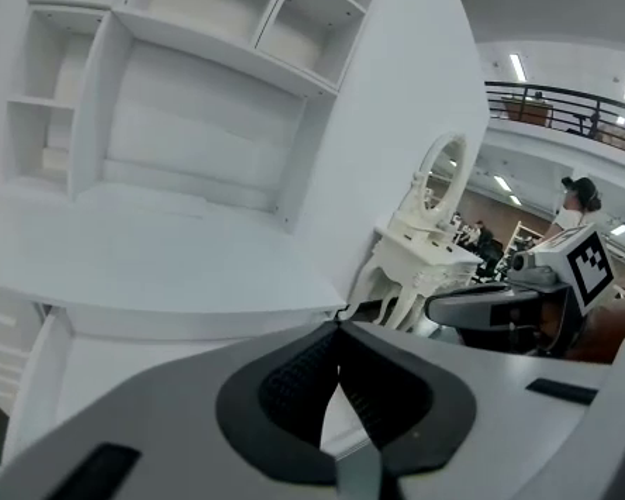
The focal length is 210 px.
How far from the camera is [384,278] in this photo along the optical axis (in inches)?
61.66

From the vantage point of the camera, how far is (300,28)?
56.2 centimetres

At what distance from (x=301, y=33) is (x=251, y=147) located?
0.51m

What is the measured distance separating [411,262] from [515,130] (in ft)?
12.14

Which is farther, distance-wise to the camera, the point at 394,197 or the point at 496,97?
the point at 496,97

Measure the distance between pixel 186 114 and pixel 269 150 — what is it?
0.34 meters

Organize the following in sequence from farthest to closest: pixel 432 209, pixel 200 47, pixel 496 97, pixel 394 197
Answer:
pixel 496 97 → pixel 432 209 → pixel 394 197 → pixel 200 47

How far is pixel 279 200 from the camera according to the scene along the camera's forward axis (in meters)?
0.89

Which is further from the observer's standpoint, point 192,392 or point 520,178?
point 520,178

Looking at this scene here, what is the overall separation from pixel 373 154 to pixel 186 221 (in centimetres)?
93.6

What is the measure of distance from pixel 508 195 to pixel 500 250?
1.68 metres

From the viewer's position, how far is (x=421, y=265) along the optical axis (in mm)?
1070

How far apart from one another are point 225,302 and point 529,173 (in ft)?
18.53

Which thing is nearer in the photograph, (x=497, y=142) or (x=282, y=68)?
(x=282, y=68)

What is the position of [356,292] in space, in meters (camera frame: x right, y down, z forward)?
(0.314, 0.309, 1.514)

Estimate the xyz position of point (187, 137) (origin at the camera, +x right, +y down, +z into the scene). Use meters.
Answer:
(-0.463, -0.391, 0.656)

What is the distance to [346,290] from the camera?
1.54 metres

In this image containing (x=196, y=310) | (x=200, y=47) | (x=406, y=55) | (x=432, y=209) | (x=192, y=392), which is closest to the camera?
(x=192, y=392)

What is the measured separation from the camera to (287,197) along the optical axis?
82.2 cm

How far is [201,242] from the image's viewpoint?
527 mm

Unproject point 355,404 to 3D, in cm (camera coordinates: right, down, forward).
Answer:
(1.9, 7.5, 9.2)

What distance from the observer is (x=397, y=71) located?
2.670 feet

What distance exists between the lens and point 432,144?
1192 mm
